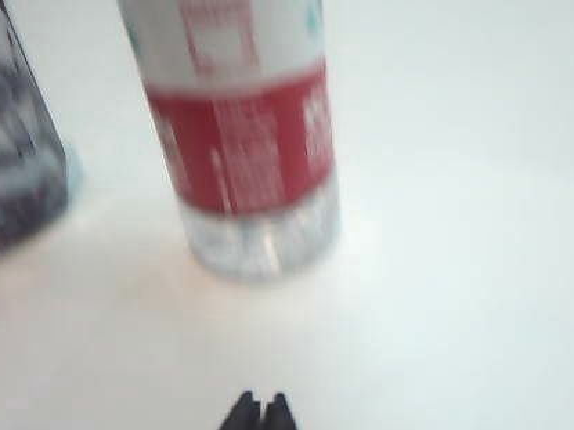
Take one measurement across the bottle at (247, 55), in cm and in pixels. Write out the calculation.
Physical span ≈ 5.5 cm
Endpoints: (138, 64), (323, 49)
Span in pixels = √((323 - 138)² + (64 - 49)²) = 186 px
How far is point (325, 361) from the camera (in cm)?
21.1
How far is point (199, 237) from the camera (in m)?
0.23
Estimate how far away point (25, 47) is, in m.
0.42
